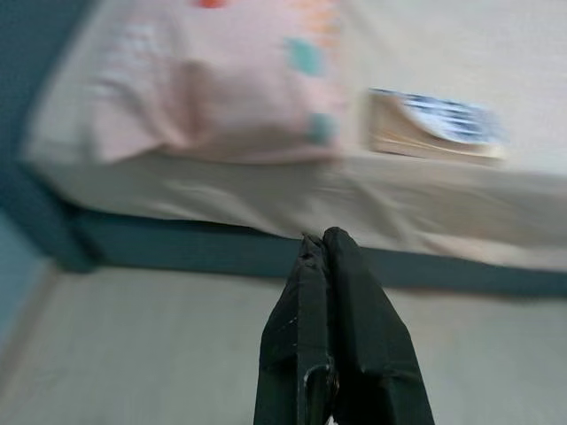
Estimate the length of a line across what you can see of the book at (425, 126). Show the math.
Actual size ≈ 17.0 cm
Endpoints: (370, 119), (503, 137)
Size in the image = √((503 - 370)² + (137 - 119)²) = 134 px
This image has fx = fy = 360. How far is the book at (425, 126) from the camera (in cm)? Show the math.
Distance = focal length · actual size / size in the image = 360 · 17.0 / 134 = 45.7 cm
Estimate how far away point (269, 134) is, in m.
0.381
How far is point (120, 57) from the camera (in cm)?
37.9
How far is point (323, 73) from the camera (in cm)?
39.0
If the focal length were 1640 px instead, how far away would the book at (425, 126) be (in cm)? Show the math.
Distance = focal length · actual size / size in the image = 1640 · 17.0 / 134 = 208.1 cm
